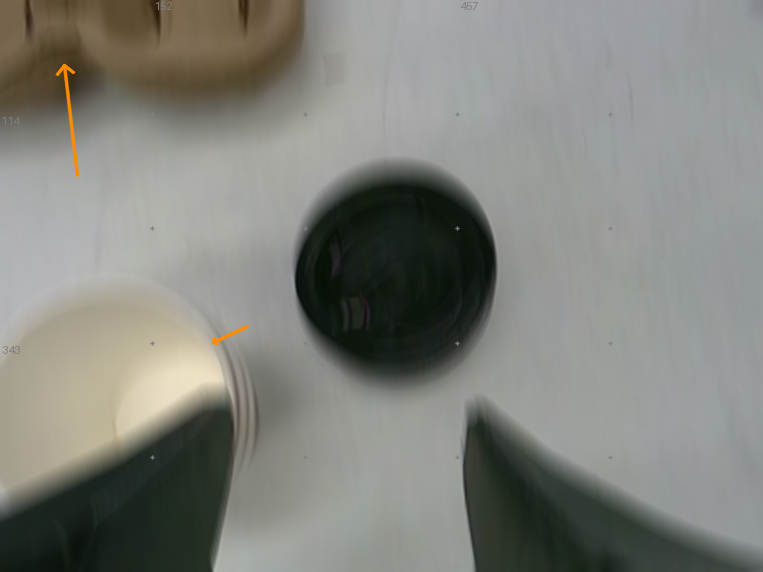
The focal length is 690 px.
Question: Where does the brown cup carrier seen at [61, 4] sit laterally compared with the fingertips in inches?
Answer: Something like 5.4 inches left.

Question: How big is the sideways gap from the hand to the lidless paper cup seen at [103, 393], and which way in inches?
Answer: That's 4.4 inches left.

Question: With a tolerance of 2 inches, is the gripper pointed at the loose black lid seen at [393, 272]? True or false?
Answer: false

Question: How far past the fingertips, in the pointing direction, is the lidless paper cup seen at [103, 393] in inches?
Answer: About 3.4 inches, forward only.

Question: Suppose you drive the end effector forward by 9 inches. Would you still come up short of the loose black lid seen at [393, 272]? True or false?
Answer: false

